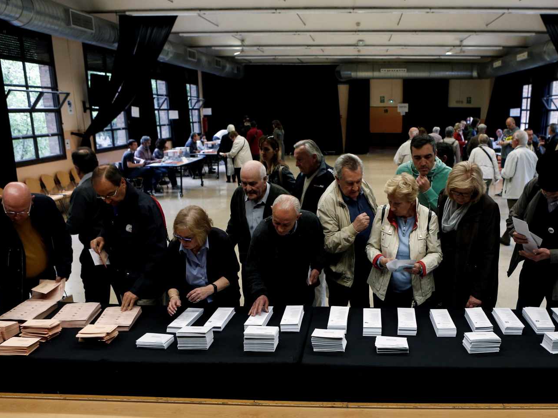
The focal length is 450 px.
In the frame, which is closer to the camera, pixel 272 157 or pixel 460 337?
pixel 460 337

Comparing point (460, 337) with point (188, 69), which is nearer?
point (460, 337)

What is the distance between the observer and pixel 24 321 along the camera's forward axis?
2528 mm

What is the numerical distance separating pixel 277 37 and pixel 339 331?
1106cm

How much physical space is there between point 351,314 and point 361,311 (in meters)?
0.08

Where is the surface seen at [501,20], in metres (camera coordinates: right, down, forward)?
(4.77, -4.04, 9.45)

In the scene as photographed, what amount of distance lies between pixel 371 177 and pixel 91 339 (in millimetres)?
10514

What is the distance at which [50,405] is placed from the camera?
80.3 inches

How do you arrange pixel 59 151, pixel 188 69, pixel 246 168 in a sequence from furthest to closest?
pixel 188 69
pixel 59 151
pixel 246 168

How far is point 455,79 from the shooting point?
64.2 ft

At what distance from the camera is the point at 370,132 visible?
840 inches

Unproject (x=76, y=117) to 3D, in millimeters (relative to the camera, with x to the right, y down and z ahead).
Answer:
(-4078, -1836, 9044)

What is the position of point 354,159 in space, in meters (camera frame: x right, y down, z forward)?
(0.48, -0.32, 2.82)

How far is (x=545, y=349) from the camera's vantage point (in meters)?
2.03

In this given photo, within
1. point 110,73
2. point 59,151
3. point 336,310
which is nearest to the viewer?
point 336,310

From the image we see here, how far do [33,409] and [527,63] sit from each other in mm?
13490

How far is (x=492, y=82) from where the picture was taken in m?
18.6

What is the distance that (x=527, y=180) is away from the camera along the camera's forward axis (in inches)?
223

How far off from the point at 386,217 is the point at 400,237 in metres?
0.14

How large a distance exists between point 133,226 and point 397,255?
5.31ft

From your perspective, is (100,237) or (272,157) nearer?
(100,237)

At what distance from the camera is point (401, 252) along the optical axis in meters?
2.59

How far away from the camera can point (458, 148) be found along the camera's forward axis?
27.2 ft
